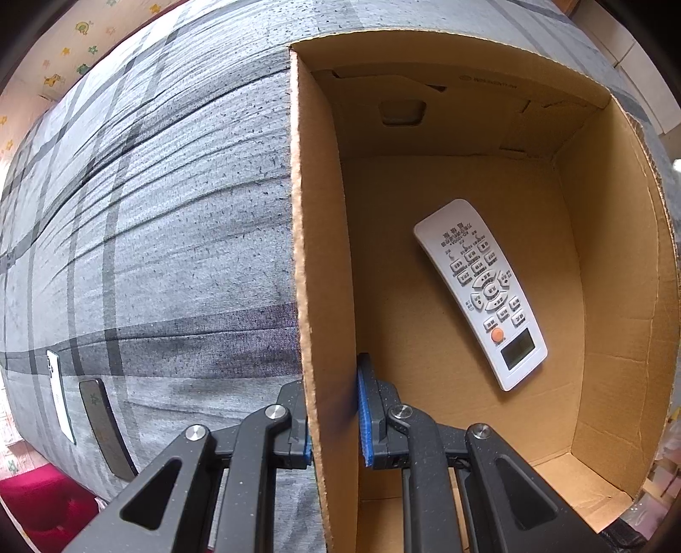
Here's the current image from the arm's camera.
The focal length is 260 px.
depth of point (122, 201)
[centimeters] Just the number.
22.6
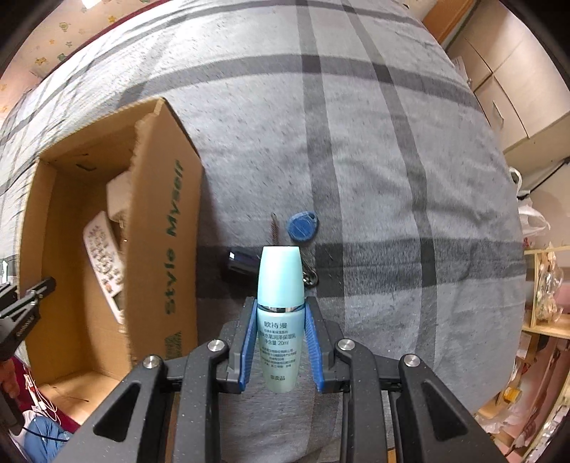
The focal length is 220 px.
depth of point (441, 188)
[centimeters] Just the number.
21.2
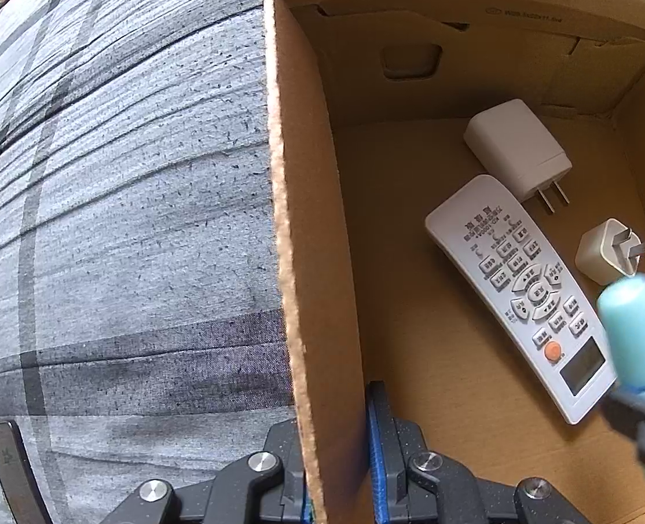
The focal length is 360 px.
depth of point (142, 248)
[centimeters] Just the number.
21.5
